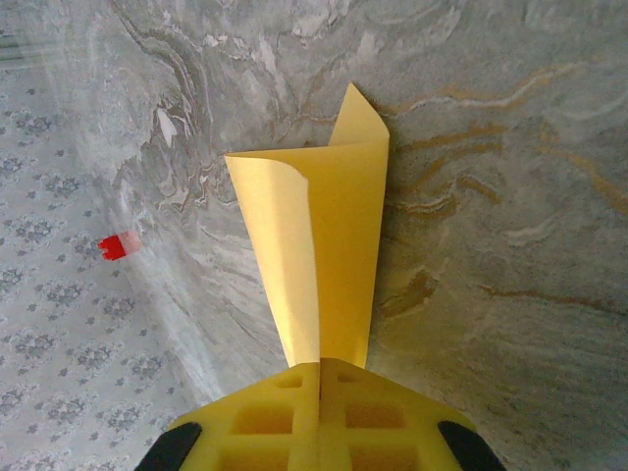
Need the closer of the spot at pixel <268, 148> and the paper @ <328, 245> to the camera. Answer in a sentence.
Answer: Measured from the camera, the closer of the spot at pixel <268, 148> and the paper @ <328, 245> is the paper @ <328, 245>.
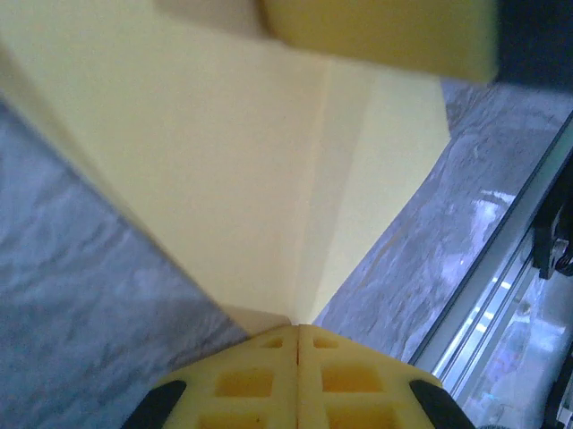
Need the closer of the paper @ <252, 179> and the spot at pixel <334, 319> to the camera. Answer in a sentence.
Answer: Measured from the camera, the closer of the paper @ <252, 179> and the spot at pixel <334, 319> is the paper @ <252, 179>.
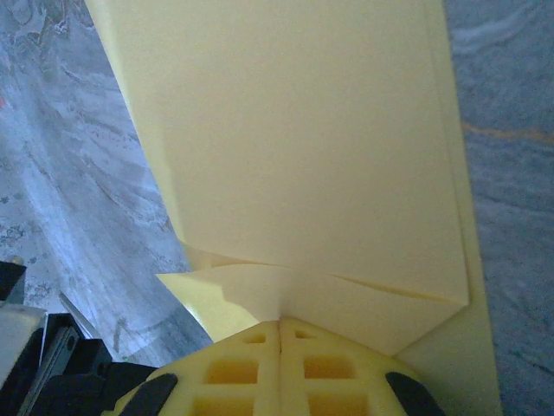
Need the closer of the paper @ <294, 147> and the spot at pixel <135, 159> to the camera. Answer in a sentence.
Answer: Measured from the camera, the closer of the paper @ <294, 147> and the spot at pixel <135, 159> is the paper @ <294, 147>.
